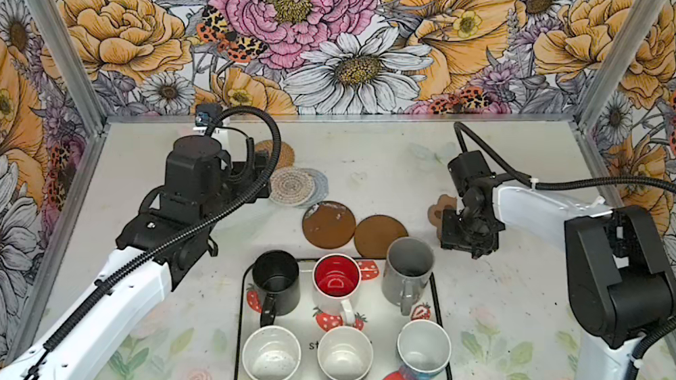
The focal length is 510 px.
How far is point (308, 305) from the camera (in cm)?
93.5
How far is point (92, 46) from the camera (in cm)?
113.0
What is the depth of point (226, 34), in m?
1.11
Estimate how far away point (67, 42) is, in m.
1.10
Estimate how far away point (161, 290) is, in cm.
54.7
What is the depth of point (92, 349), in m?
0.46
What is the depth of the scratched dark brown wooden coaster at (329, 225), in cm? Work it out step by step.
Opposite edges: (302, 234), (356, 216)
Actual size ≈ 11.4 cm
Size in the image = √((356 - 302)² + (234 - 216)²) = 57 px
Depth = focal length · actual size / size in the image = 510 · 11.4 / 57 = 102.0 cm
